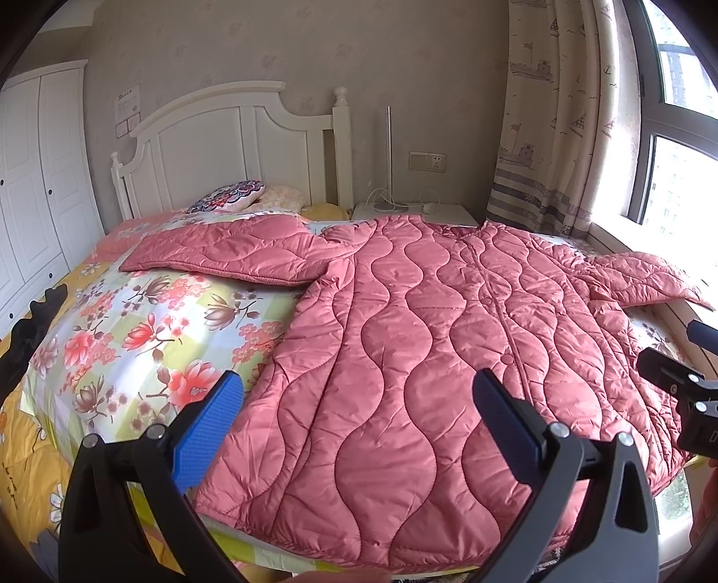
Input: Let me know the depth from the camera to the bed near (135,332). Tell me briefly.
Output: Roughly 29.8 cm.
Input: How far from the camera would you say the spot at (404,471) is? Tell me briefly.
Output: It's roughly 18.1 cm from the lens.
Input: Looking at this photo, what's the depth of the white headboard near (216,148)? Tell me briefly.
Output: Around 116.1 cm.
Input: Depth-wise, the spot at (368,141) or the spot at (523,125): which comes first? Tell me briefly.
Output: The spot at (523,125) sits closer.
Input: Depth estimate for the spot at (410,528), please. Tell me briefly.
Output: It's about 14.3 cm away.
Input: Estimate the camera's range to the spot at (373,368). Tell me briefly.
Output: It's roughly 27.0 cm from the lens.
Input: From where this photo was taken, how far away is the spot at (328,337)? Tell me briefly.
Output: About 30.6 cm from the camera.
